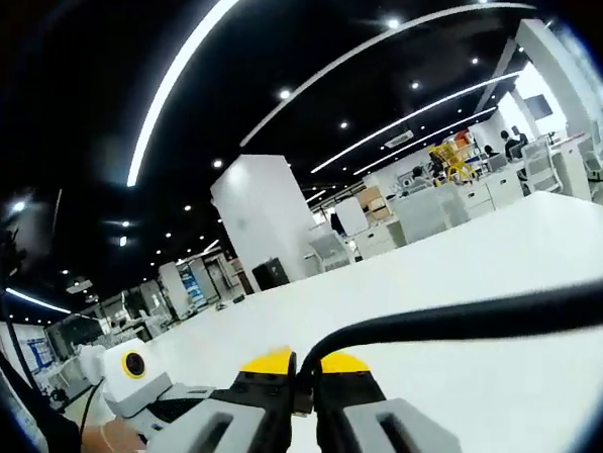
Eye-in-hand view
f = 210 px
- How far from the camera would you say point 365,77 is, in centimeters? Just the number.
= 266.6
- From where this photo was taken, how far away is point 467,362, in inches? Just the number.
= 5.8
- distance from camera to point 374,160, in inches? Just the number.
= 193.9
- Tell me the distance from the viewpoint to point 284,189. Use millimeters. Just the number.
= 3396
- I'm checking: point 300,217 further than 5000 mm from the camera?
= Nope.
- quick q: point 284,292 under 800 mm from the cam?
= Nope.
